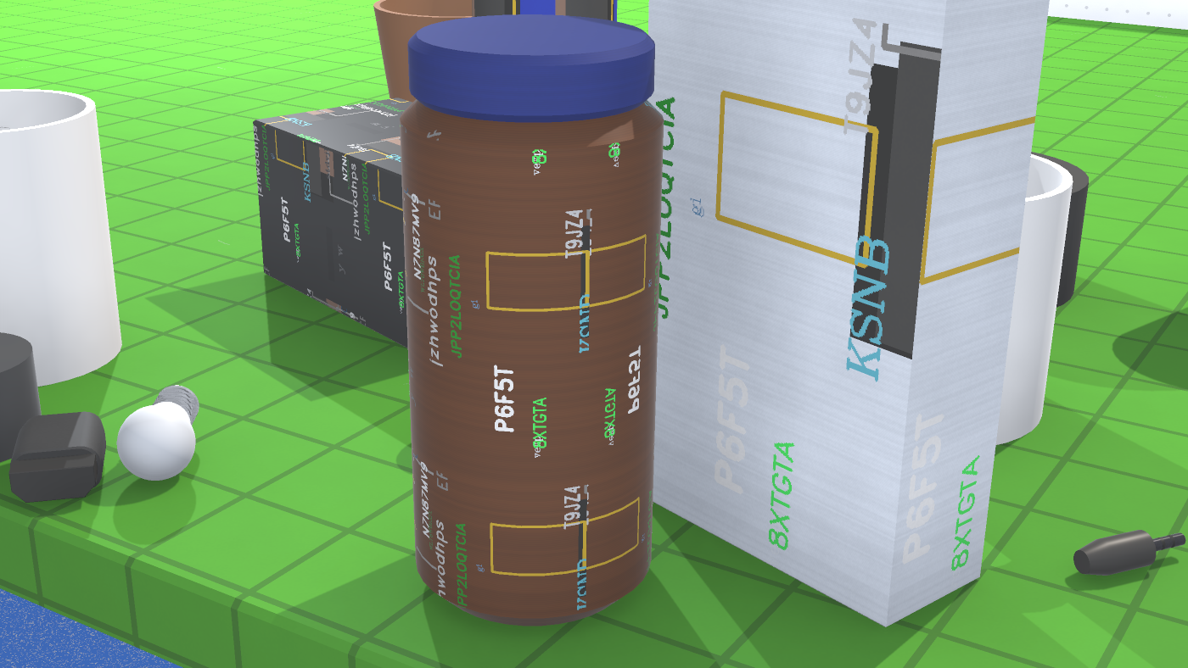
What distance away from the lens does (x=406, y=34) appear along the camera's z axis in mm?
725

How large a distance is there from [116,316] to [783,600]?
283 mm

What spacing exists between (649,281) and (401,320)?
0.21 metres

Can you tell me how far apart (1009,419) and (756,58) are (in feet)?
0.58

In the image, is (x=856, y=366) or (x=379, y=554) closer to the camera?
(x=856, y=366)

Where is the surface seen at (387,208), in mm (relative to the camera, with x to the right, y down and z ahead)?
(-75, -46, 545)

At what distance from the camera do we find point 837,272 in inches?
14.46

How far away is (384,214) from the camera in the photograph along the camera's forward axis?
54.7cm

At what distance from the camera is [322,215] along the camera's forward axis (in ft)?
1.91

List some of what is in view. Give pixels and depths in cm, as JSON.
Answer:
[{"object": "jar", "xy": [532, 311], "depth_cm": 34.5}, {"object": "plug", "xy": [58, 457], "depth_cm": 44.1}]

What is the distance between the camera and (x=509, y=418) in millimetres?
355

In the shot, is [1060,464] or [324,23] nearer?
[1060,464]

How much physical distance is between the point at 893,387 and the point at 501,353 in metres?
0.10

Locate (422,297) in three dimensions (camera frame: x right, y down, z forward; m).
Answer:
(-0.041, -0.009, 0.357)

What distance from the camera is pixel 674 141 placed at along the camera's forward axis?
0.40m

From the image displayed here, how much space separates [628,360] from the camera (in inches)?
14.20

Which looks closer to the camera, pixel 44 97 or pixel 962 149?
pixel 962 149

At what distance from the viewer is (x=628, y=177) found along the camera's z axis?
13.50 inches
